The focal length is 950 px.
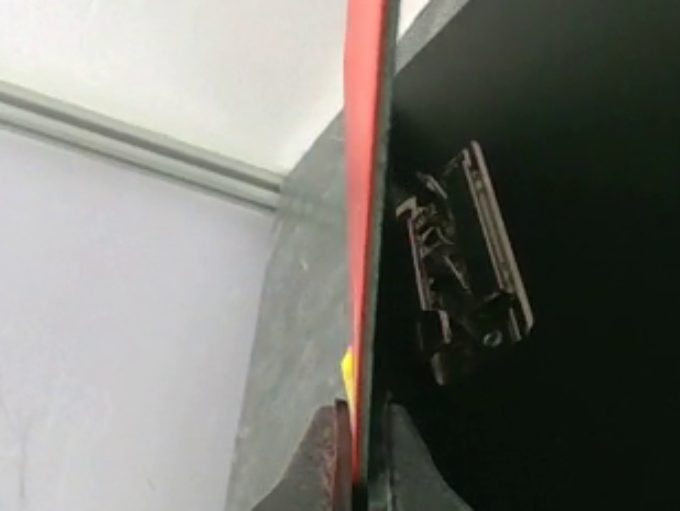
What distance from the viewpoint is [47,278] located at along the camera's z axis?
815 mm

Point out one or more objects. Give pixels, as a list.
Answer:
- metal clip [465, 258]

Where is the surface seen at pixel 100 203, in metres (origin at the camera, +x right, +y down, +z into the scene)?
(-0.212, -0.044, 0.857)

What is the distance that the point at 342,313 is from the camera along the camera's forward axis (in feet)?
1.986

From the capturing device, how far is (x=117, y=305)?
831mm

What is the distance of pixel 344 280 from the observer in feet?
2.032

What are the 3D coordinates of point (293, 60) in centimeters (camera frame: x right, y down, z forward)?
(-3.4, -14.8, 74.4)

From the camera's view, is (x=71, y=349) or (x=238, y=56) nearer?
(x=238, y=56)

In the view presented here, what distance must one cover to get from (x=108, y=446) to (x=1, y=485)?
0.089 m

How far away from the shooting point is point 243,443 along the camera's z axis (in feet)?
2.376

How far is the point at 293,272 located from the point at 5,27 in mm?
296

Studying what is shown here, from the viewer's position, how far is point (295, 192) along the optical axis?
2.622ft

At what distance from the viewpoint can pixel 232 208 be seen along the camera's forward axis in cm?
90.9

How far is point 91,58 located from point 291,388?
324 mm

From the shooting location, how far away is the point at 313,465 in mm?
112

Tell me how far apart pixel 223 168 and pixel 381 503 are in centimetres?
80.5
